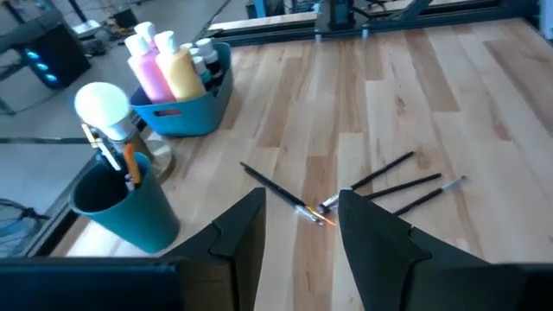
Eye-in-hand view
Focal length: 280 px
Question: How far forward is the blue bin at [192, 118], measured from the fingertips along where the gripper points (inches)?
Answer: 13.6

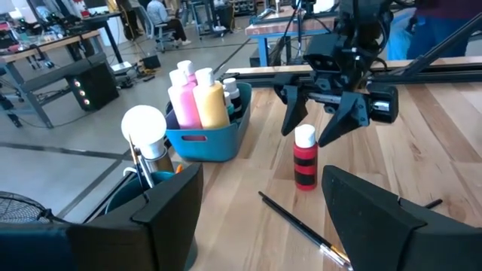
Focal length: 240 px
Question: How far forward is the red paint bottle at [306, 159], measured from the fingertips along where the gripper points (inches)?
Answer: 8.1

